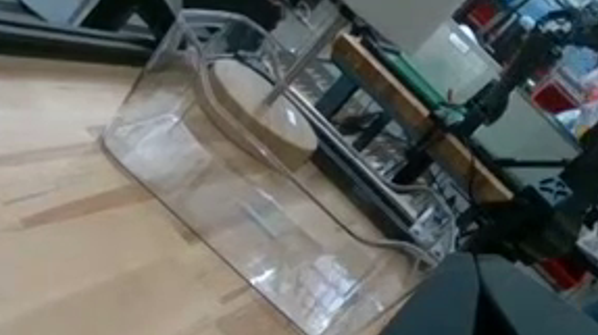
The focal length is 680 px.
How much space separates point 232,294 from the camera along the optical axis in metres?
0.46

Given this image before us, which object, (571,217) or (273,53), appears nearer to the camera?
(571,217)

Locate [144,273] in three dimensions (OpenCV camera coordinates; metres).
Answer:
(-0.089, 0.063, 0.420)

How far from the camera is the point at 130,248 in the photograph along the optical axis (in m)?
0.43

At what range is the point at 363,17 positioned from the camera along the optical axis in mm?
633

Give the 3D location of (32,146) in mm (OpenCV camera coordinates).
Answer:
(-159, -13, 443)

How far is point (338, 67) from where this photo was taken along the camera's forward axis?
6.649ft

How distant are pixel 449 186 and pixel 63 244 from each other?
1.65 m

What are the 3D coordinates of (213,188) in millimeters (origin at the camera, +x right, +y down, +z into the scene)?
(-62, 16, 531)

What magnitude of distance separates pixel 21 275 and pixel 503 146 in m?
1.84

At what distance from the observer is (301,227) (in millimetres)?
618

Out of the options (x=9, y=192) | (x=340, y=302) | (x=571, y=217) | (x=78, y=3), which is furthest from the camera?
(x=78, y=3)

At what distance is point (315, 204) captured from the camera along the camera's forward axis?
0.68 meters

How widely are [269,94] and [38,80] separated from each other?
0.27 metres

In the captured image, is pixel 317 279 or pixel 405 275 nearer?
pixel 317 279

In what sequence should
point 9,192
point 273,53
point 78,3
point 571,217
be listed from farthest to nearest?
1. point 78,3
2. point 273,53
3. point 571,217
4. point 9,192

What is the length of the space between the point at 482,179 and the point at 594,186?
113.0 cm

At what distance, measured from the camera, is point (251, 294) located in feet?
1.57

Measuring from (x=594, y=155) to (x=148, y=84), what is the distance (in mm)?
465

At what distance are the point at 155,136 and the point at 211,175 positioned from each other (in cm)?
5.0

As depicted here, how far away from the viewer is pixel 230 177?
20.96 inches

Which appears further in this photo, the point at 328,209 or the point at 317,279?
the point at 328,209

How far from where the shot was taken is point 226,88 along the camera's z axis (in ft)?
2.22
